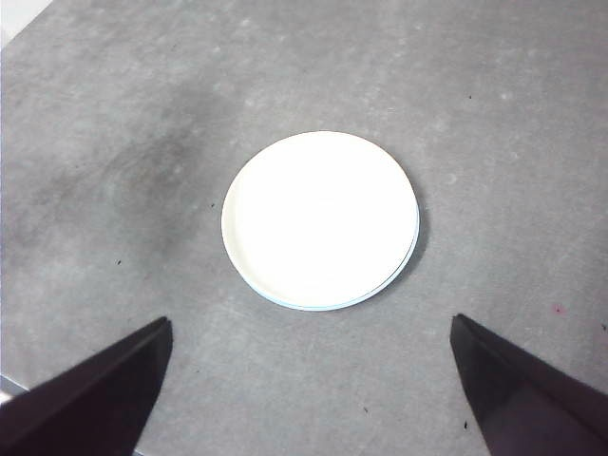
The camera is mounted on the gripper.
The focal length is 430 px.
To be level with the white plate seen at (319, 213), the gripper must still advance 34.1 cm.
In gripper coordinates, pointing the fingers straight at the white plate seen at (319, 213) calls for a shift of 0.9 cm to the right and 8.5 cm down.
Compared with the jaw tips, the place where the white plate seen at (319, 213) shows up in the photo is higher.
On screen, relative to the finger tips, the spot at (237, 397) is lower.
